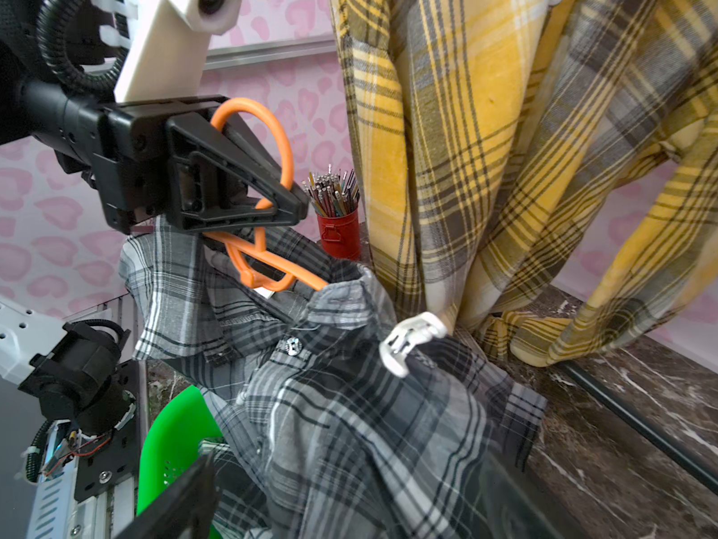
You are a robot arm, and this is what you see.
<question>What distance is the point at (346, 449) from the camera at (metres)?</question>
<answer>0.149 metres.</answer>
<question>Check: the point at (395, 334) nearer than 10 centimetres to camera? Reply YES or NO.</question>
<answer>NO</answer>
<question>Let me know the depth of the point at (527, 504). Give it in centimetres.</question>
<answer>Approximately 7.1 centimetres.</answer>
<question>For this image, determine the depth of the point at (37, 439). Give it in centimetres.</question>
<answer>Its depth is about 39.2 centimetres.</answer>
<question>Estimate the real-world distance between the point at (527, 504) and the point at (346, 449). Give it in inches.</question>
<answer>3.8 inches</answer>
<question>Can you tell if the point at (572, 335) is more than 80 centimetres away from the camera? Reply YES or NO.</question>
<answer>NO</answer>
